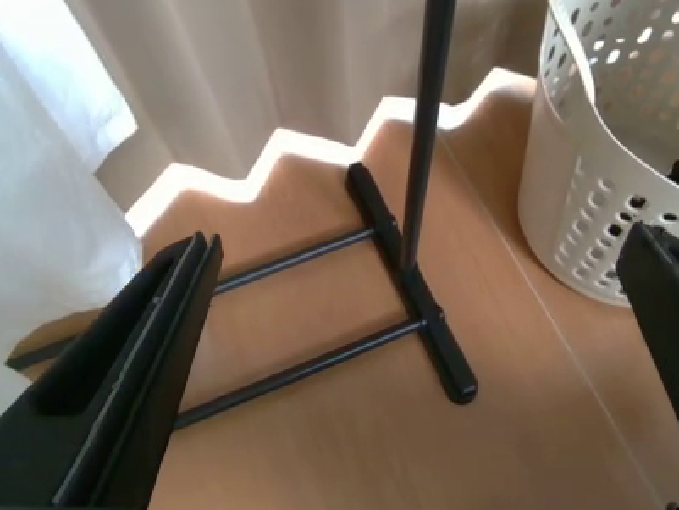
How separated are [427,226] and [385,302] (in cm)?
15.1

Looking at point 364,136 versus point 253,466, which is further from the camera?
point 364,136

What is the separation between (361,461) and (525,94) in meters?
0.700

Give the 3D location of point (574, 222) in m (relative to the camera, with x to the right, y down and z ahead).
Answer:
(0.292, -0.040, 0.671)

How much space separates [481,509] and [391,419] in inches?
6.21

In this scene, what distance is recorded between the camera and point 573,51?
20.05 inches

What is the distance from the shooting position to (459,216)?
2.925 feet

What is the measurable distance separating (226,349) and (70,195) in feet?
1.329

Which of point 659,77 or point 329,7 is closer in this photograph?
point 329,7

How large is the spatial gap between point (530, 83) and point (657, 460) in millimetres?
651

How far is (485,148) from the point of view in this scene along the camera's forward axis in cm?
95.4

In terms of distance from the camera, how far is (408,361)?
0.777m

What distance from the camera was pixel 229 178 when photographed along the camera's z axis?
0.914 meters

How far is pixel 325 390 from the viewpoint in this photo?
762 millimetres

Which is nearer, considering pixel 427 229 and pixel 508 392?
pixel 508 392

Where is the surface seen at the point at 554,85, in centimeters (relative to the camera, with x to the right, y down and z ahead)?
(25.7, -20.1, 64.9)

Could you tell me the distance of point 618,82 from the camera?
2.740ft

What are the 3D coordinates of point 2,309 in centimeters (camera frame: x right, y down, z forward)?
(-25.3, 4.1, 43.8)

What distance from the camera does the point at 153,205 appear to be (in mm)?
922

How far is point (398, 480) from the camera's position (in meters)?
0.699

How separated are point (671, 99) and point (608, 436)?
20.70 inches
